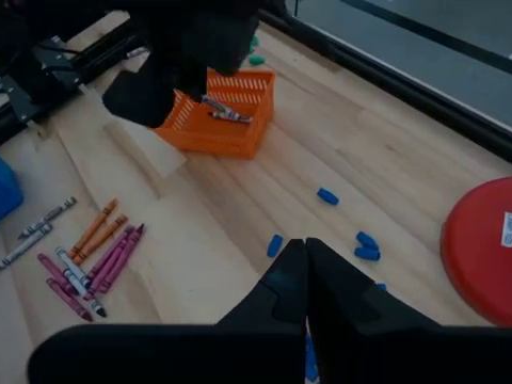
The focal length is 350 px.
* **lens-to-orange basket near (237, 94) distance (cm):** 48.7
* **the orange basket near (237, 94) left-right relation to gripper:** left
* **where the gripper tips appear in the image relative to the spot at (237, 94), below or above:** below
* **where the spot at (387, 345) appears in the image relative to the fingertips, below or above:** below
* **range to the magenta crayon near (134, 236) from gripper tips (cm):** 36.4
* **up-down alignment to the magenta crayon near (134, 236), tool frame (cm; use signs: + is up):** -14.3
